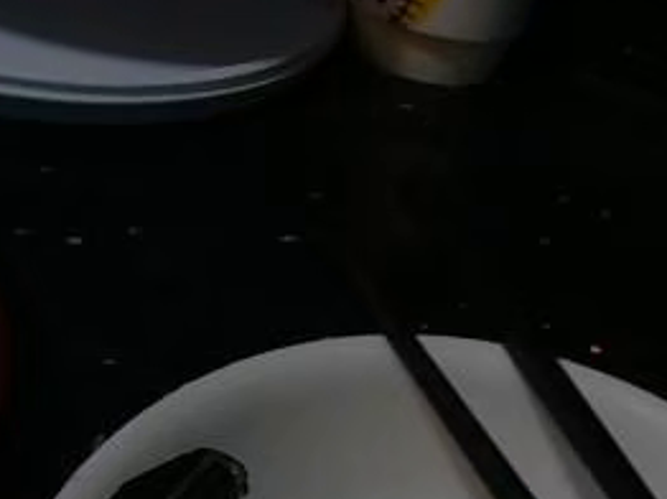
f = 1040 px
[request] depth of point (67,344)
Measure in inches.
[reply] 10 inches.
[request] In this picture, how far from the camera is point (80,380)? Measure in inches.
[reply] 10 inches.
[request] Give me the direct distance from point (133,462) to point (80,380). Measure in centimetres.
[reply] 8 centimetres.
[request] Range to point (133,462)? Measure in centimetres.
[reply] 18 centimetres.
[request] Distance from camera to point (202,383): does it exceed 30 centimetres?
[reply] No.
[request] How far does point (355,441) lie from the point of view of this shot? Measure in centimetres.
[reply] 21 centimetres.
